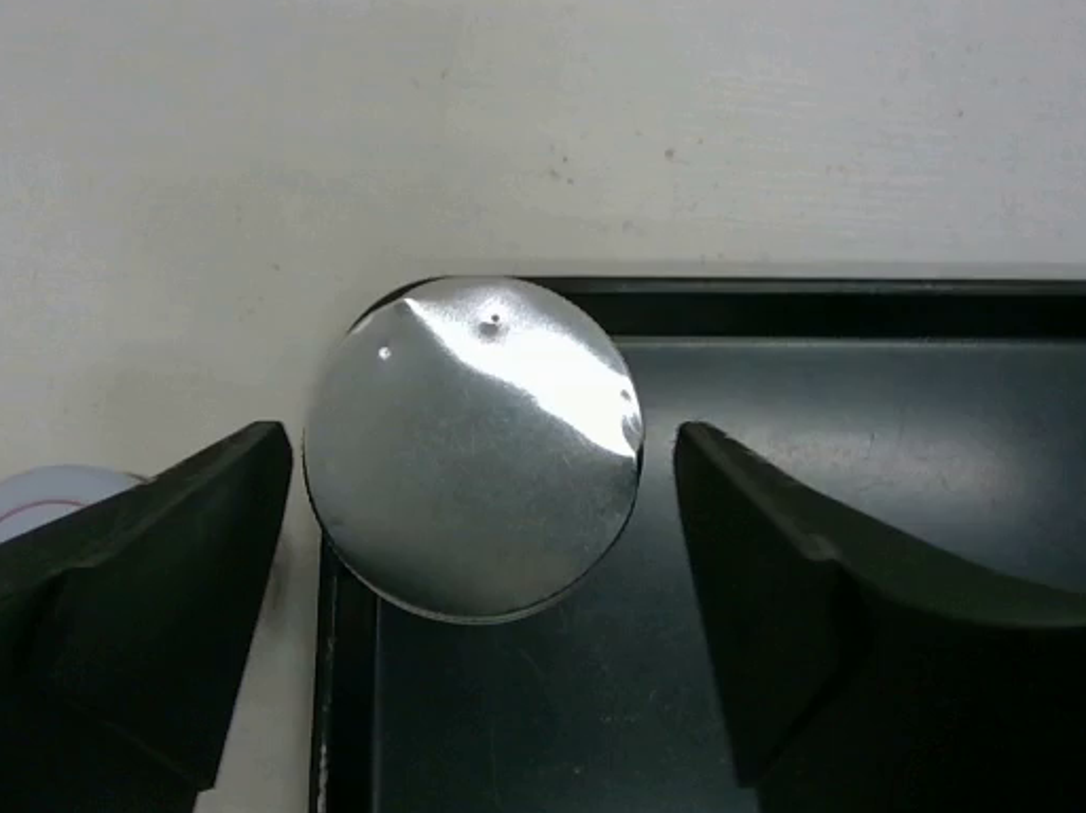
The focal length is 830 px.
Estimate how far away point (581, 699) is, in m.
0.268
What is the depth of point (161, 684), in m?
0.098
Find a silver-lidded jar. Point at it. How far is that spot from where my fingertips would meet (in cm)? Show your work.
Where the fingertips would meet: at (479, 442), depth ≈ 14.9 cm
Silver-lidded jar: at (473, 445), depth ≈ 13.7 cm
Ahead = object depth − fingertip depth = 13.7 − 14.9 = -1.2 cm
Right of the fingertips ≈ -0.1 cm
Down from the fingertips ≈ -0.1 cm
Total distance = √(ahead² + right² + down²) = √((-1.2)² + (-0.1)² + (-0.1)²) = 1.2 cm
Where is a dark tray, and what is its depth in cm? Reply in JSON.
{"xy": [902, 466], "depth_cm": 28.4}
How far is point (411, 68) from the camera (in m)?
0.321
